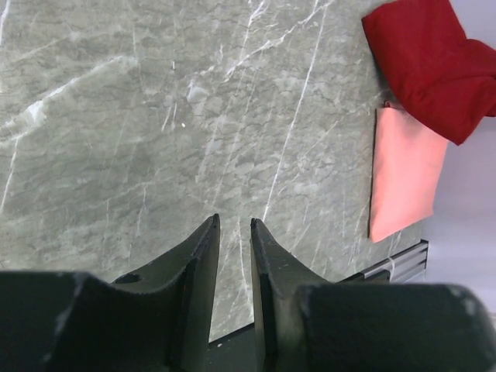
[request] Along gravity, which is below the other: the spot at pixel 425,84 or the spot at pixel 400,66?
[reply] spot at pixel 400,66
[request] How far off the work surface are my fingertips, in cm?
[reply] 16.3
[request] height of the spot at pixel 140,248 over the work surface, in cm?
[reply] 0.0
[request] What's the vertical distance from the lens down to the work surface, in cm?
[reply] 28.0
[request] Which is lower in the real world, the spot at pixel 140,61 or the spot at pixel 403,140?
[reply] spot at pixel 140,61
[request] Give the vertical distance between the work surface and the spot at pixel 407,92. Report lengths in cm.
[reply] 5.2
